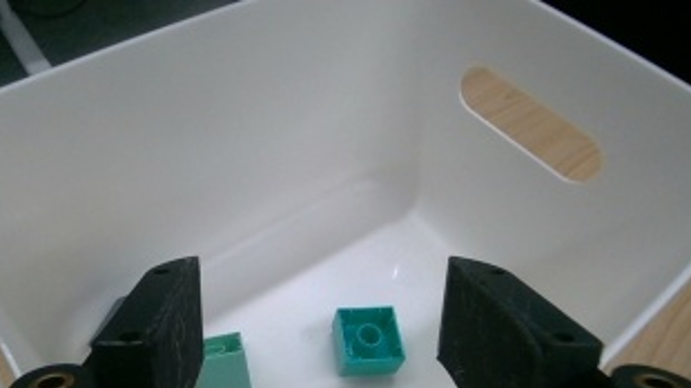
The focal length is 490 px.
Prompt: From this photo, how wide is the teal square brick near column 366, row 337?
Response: It measures about 3.3 centimetres.

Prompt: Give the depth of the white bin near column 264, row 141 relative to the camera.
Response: About 26.4 centimetres.

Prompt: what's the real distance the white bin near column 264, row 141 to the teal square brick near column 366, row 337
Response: That's roughly 12.0 centimetres.

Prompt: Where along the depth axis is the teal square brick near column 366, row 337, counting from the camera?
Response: Depth: 25.9 centimetres.

